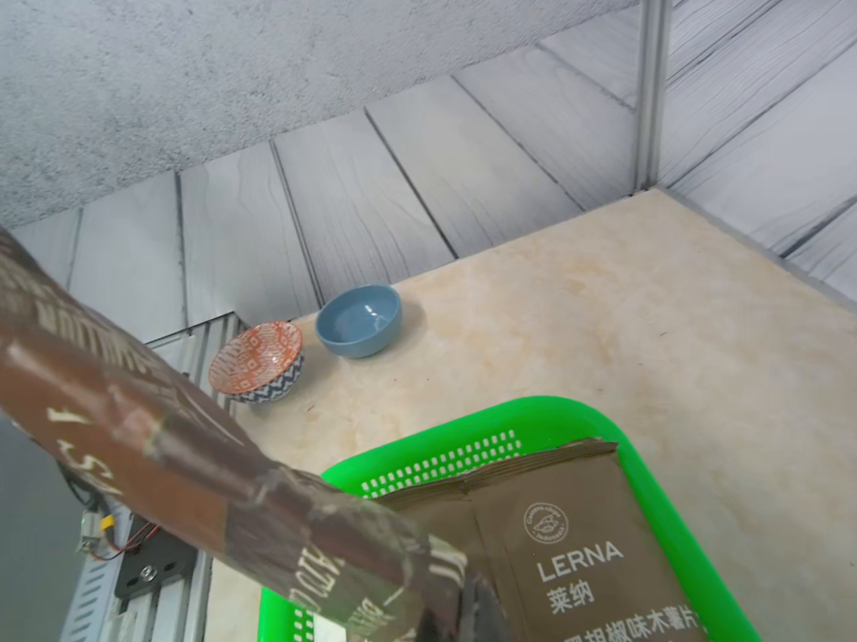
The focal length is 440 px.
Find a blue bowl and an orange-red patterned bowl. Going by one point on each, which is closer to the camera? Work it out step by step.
Blue bowl: at (360, 320), depth ≈ 59.3 cm
Orange-red patterned bowl: at (254, 370), depth ≈ 52.1 cm
Compare the depths: 52.1 < 59.3
Closer: orange-red patterned bowl
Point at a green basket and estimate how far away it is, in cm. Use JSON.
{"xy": [532, 424], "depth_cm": 35.1}
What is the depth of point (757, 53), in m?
0.515
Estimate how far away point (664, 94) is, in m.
0.661
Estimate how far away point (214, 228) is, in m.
0.619
